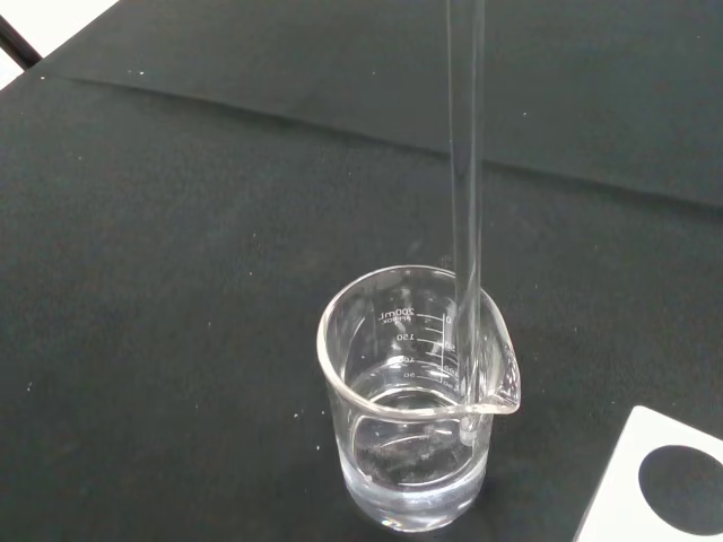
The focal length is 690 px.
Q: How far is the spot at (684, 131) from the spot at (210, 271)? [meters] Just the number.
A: 0.323
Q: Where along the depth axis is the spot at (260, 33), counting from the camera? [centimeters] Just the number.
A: 57.8
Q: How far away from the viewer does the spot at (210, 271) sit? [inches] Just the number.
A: 15.7
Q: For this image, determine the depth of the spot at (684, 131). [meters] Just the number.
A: 0.466
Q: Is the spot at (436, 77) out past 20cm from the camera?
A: yes
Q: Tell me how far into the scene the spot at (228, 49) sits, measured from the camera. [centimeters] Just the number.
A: 56.4
